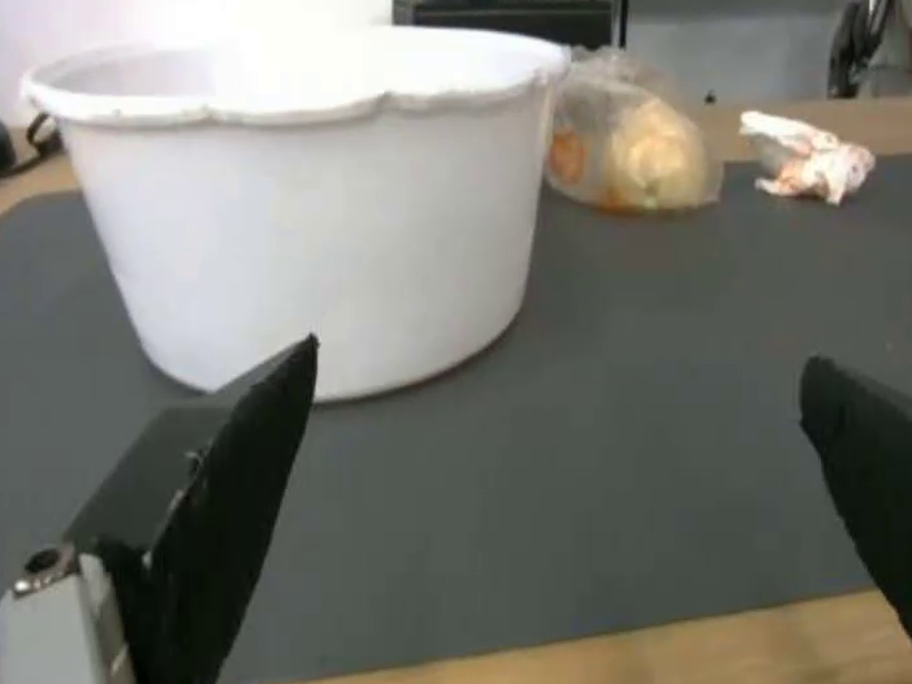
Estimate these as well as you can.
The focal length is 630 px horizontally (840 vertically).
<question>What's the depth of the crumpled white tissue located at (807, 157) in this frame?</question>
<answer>47.8 centimeters.</answer>
